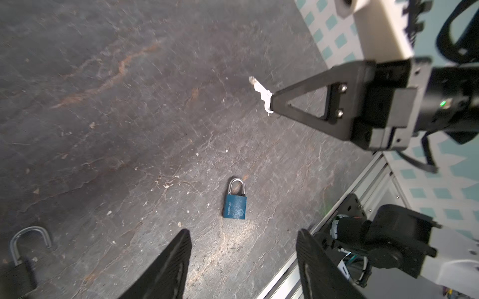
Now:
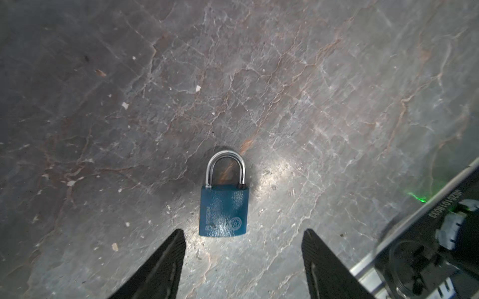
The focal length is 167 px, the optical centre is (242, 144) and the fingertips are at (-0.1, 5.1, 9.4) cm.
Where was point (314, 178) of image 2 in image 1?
[273, 197]
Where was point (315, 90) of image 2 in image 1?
[272, 157]
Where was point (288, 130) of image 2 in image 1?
[261, 173]
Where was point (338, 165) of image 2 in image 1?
[283, 191]
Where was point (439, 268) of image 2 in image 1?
[335, 251]
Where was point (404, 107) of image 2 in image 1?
[307, 169]
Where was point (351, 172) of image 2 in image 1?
[289, 196]
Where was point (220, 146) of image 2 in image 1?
[234, 176]
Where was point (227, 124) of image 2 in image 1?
[237, 167]
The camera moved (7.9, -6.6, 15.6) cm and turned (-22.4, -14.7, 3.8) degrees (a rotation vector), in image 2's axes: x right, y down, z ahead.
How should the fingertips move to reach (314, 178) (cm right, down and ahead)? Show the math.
Match in image 1: (273, 197)
Lens distortion: small, but non-square pixels can throw off triangulation
Depth: about 15.3 cm
Right of the camera: about 6.6 cm
Down from the camera: about 2.9 cm
From the fingertips = (right, down, depth) - fingertips = (6.6, 2.9, 15.3) - (-0.1, 5.1, 9.4) = (6.7, -2.2, 5.9) cm
Between the fingers? no
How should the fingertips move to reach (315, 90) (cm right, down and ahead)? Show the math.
Match in image 1: (272, 157)
Lens distortion: small
Corrected for the turn = (272, 157) rotated by (22.4, 14.7, -3.8) degrees = (322, 84)
Shift in x = 322 - 315 = 7 px, too small to triangulate
Depth: about 14.5 cm
Right of the camera: about 6.4 cm
Down from the camera: about -4.4 cm
From the fingertips = (right, down, depth) - fingertips = (6.4, -4.4, 14.5) - (-0.1, 5.1, 9.4) = (6.5, -9.5, 5.1) cm
Between the fingers? no
